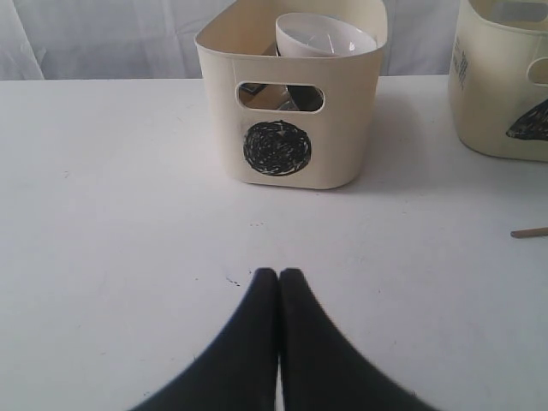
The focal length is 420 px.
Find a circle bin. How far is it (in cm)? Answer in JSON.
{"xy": [342, 128], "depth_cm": 38.8}
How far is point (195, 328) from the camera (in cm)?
30.1
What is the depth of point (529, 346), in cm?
28.5
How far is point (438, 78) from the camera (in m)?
0.694
